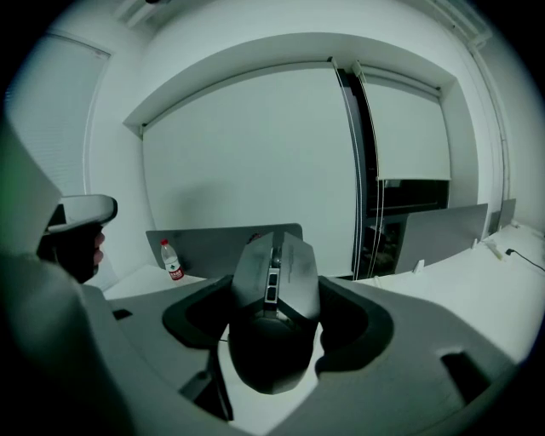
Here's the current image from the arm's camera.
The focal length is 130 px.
(1) So how far is the dark divider panel at (214,239) from the computer mouse at (274,277) in cm?
Solution: 39.0 cm.
(2) So how far is point (294,162) from point (275,160) in cm?
Solution: 7.9 cm.
(3) So how far is point (301,309) from point (235,289) in cm?
Solution: 5.0 cm.
(4) So how far is point (204,157) from point (265,329) in cm?
Solution: 68.9 cm.
(5) Estimate how far from the lens the dark divider panel at (214,239) is. [cm]
Solution: 42.7 cm.
(6) For this image, determine the depth of the computer mouse at (274,277). [cm]
Solution: 10.0 cm.
(7) How far back from the lens is point (297,326) in cm?
Solution: 7.1 cm.
(8) What's the range from the camera to point (294,162) in cm?
Solution: 50.4 cm.
